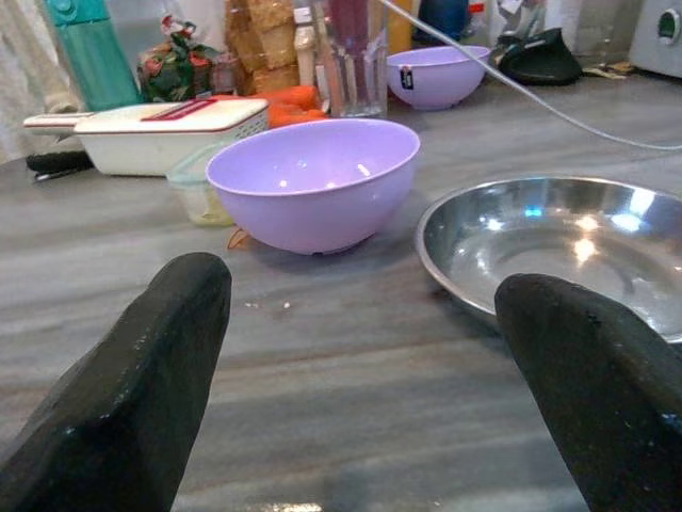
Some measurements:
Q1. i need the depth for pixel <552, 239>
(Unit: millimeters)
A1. 261 millimeters

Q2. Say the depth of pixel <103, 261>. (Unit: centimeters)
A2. 33.0 centimeters

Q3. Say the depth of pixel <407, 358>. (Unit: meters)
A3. 0.209 meters

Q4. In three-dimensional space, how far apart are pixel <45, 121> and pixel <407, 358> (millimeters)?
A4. 560 millimeters

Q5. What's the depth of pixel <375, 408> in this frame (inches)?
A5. 7.4 inches

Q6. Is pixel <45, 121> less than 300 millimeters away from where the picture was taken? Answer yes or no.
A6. no

